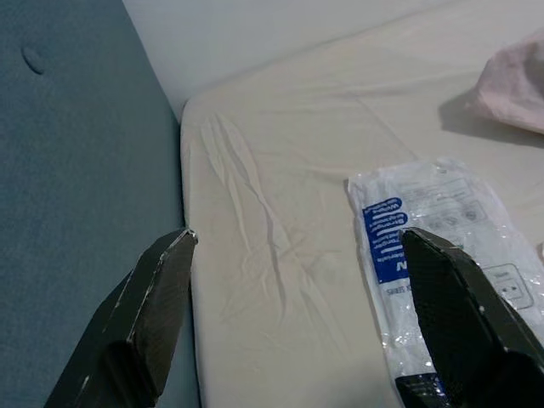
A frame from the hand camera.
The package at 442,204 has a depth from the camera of 46.1 centimetres.
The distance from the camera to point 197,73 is 80.8 centimetres.
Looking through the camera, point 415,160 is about 53.2 centimetres away.
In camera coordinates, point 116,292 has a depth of 7.6 centimetres.
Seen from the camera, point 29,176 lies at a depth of 25.0 centimetres.
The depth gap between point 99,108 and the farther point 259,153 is 25.8 centimetres.
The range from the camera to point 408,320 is 39.3 centimetres.
